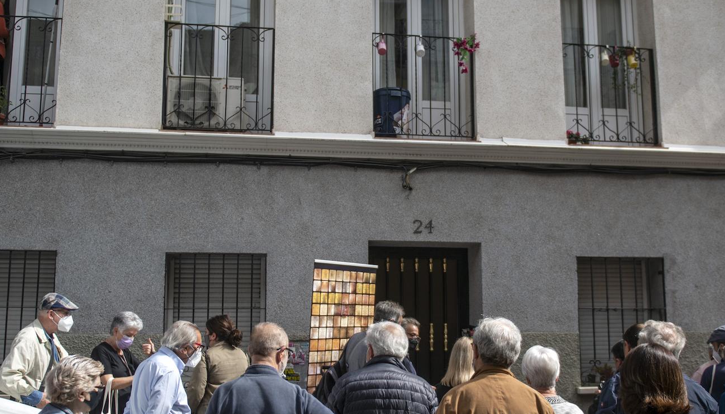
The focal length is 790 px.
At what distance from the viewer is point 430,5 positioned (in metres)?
9.95

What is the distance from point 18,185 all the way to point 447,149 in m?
4.61

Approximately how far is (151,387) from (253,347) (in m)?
1.65

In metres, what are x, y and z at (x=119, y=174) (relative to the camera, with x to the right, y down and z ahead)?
(-2.60, -0.35, 8.55)

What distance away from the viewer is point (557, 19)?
376 inches

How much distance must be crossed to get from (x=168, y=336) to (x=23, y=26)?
16.9 feet

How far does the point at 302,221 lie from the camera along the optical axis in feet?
28.6

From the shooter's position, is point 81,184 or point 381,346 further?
point 81,184

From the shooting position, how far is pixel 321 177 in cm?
881

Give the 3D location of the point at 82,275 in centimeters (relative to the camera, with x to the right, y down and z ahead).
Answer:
(-293, 72, 833)

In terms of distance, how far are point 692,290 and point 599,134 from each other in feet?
7.15

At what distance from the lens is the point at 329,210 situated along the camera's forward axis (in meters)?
8.76

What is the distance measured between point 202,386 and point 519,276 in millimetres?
3871

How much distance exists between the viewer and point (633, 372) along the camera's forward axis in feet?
10.6

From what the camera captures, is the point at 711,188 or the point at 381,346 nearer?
the point at 381,346

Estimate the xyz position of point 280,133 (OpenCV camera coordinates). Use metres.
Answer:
(-0.90, -0.80, 8.76)

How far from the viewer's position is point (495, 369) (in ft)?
12.9

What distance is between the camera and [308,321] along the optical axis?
858 centimetres

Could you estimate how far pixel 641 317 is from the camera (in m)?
9.51

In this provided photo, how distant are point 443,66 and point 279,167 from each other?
2.51m
